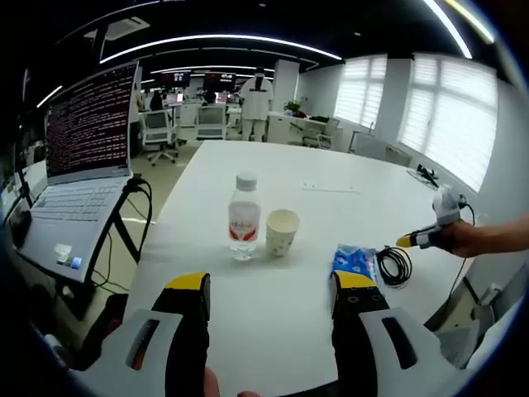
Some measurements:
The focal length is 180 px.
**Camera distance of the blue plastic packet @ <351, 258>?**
13 in

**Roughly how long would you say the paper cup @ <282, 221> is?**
4 in

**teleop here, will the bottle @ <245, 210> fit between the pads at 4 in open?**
yep

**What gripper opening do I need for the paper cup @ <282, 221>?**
2 in

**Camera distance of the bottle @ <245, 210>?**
11 in

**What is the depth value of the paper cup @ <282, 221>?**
13 in

